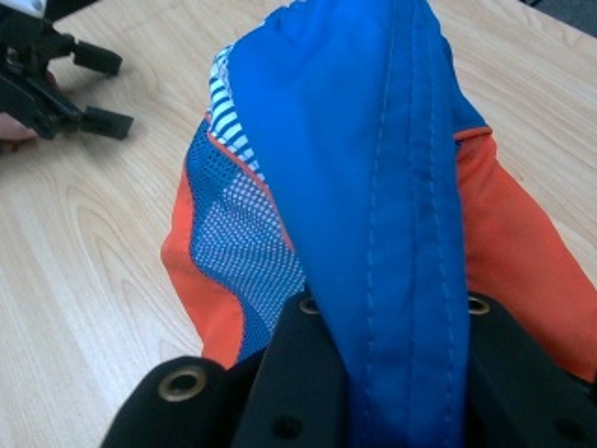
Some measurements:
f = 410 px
Query: Determine whether point x=170, y=45 is positioned farther from the camera than point x=17, y=404.
Result: yes
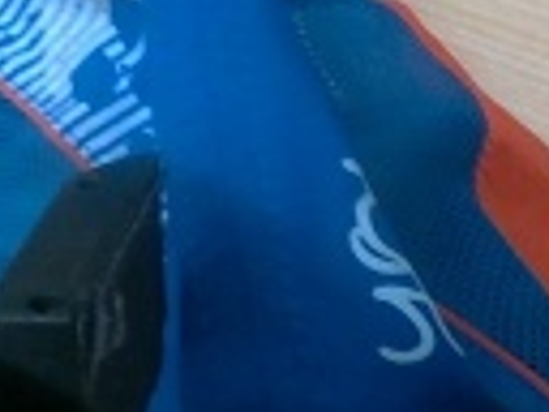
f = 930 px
Query: Determine whether point x=512, y=306 is positioned farther from the camera than point x=478, y=178.
Result: no
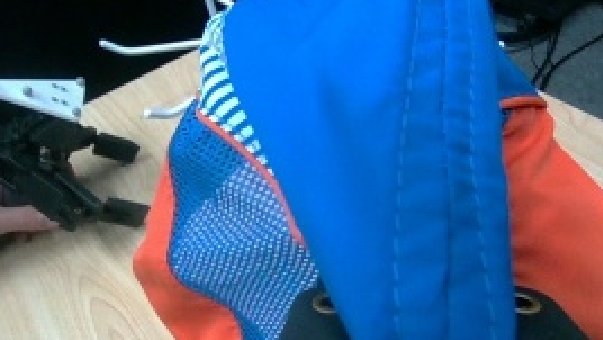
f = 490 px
Query: Determine whether point x=451, y=314 is positioned farther from the camera than point x=52, y=7.
Result: no
